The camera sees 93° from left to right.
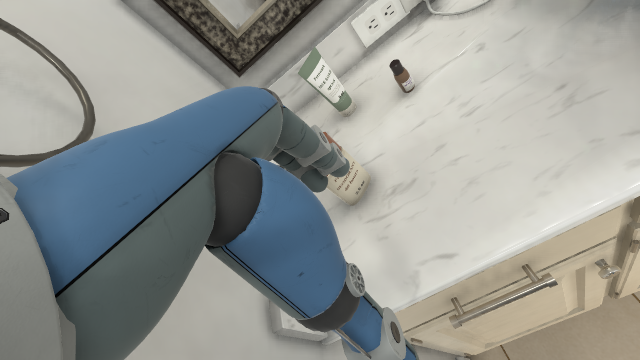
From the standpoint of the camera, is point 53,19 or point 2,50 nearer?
point 2,50

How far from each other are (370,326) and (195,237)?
0.12 meters

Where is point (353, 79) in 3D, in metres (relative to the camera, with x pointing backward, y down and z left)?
(-0.699, -0.230, -0.077)

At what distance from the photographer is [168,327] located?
0.28 metres

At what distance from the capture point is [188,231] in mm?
91

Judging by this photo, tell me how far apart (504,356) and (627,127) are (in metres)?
0.95

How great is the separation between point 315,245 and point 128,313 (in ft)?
0.23

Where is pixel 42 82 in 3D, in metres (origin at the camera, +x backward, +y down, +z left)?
(-0.322, -0.103, 0.293)

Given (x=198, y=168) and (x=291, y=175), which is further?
(x=291, y=175)

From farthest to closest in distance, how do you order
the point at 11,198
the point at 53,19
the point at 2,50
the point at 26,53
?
the point at 53,19 > the point at 26,53 > the point at 2,50 > the point at 11,198

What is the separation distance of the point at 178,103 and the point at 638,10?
669 mm

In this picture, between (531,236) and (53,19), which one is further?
(53,19)

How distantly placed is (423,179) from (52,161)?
0.45 meters

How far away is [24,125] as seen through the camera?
0.921 ft

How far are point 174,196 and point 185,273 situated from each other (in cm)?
2.4

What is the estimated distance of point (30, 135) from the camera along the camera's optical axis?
28.0cm

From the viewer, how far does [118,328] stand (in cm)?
7.6

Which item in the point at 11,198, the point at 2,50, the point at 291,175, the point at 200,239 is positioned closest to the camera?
the point at 11,198

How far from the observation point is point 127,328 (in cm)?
7.8

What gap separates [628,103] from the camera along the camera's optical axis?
0.36 m

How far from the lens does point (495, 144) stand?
0.43 metres

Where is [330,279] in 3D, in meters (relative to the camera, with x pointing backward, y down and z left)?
(-0.138, 0.045, -0.005)

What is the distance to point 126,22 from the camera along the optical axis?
520 millimetres
